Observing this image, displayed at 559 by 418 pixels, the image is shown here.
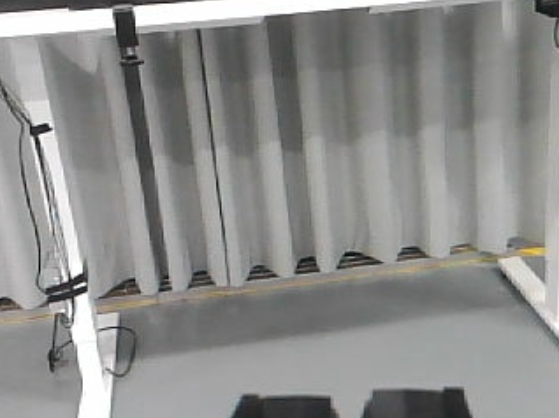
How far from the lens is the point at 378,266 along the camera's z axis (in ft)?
7.561

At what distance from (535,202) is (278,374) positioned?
0.919m

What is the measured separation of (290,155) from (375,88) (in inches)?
10.62

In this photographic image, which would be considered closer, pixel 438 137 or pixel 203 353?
pixel 203 353

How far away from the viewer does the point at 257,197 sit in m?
2.219

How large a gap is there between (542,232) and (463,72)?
1.709 feet

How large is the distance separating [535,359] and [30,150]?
1125 millimetres

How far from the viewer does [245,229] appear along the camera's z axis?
2.235m

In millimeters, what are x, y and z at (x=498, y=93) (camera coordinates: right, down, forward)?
(555, -293, 2173)

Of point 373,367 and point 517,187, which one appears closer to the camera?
point 373,367

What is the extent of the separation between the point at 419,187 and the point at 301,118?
37.4 centimetres

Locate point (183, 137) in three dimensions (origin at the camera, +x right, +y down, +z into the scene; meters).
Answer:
(-0.230, -0.172, 2.133)

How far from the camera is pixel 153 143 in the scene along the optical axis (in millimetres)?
2109

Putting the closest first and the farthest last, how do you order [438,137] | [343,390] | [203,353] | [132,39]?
[132,39] → [343,390] → [203,353] → [438,137]

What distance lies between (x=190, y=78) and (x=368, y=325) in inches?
28.29

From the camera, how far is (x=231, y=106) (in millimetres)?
2111

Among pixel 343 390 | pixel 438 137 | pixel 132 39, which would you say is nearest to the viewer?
pixel 132 39

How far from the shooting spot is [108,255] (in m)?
2.258

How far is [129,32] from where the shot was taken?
1.332 meters

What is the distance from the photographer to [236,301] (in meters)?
2.235

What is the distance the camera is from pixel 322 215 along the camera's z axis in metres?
2.228

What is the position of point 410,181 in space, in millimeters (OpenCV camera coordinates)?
(346, -72, 2271)

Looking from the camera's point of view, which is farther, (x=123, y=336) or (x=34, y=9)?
(x=123, y=336)
